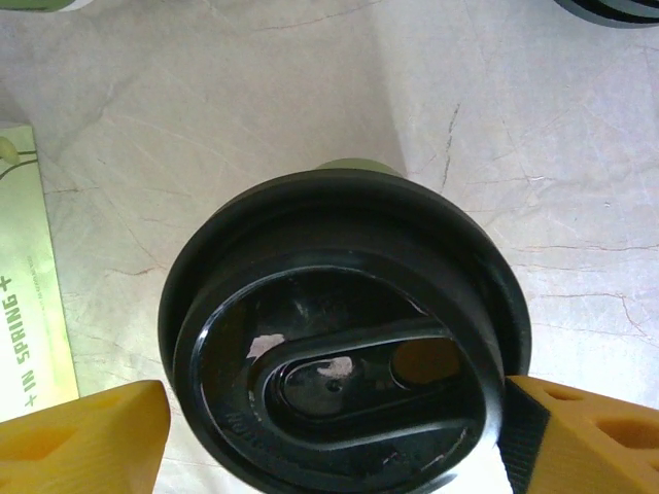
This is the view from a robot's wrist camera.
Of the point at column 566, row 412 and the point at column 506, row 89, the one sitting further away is the point at column 506, row 89.
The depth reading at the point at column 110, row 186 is 0.20 m.
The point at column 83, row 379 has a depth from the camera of 0.26 m.
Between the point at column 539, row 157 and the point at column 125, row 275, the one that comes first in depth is the point at column 539, row 157.
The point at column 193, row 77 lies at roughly 0.18 m from the camera.
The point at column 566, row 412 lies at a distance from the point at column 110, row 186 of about 0.21 m.
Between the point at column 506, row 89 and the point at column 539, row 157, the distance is 0.03 m.
